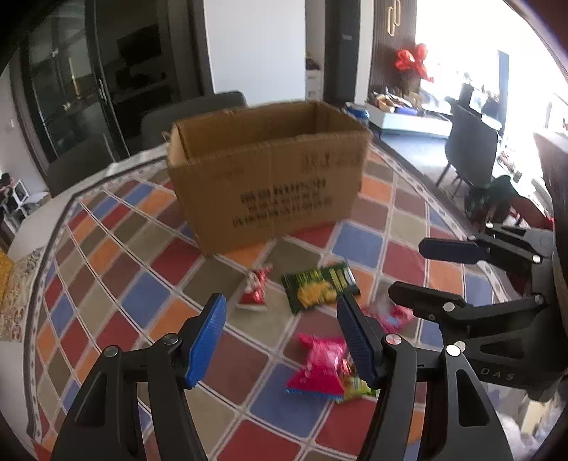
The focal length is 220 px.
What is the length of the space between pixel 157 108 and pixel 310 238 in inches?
129.06

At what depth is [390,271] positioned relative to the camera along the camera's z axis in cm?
27.0

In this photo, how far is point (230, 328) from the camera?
231 mm

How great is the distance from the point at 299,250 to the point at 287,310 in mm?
89

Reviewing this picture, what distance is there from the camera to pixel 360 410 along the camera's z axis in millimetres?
164

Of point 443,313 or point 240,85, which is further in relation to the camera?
point 240,85

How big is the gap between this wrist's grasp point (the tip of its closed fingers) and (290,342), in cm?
11.7

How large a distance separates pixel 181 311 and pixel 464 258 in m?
0.300

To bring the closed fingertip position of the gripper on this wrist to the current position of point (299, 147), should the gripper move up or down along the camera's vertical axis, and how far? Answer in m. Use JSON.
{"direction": "up", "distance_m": 0.129}

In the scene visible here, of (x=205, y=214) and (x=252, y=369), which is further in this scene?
(x=205, y=214)

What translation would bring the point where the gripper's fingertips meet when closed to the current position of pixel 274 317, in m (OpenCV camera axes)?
(-0.007, 0.052, 0.108)

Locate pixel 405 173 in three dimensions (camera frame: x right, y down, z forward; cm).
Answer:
(28.3, -15.6, 42.4)

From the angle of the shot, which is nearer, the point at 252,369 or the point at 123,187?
the point at 252,369

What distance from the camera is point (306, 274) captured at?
26.3 centimetres

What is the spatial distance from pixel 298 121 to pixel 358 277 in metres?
0.259

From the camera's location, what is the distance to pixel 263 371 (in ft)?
0.655

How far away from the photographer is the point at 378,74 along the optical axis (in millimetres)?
1759

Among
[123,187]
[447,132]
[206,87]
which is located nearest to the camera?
[123,187]

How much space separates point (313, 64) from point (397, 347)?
3865mm

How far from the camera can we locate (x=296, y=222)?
0.968ft

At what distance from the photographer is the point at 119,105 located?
2006 millimetres

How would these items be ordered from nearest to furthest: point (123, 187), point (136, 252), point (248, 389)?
point (248, 389), point (136, 252), point (123, 187)

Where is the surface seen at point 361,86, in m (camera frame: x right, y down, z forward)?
(0.959, -1.844, 1.986)

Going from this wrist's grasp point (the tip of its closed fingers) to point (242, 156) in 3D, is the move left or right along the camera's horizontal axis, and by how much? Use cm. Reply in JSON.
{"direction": "left", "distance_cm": 3.6}

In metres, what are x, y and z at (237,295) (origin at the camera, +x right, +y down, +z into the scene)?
(-0.054, 0.066, 0.257)

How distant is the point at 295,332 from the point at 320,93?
375.1cm

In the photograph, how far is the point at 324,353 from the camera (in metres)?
0.184
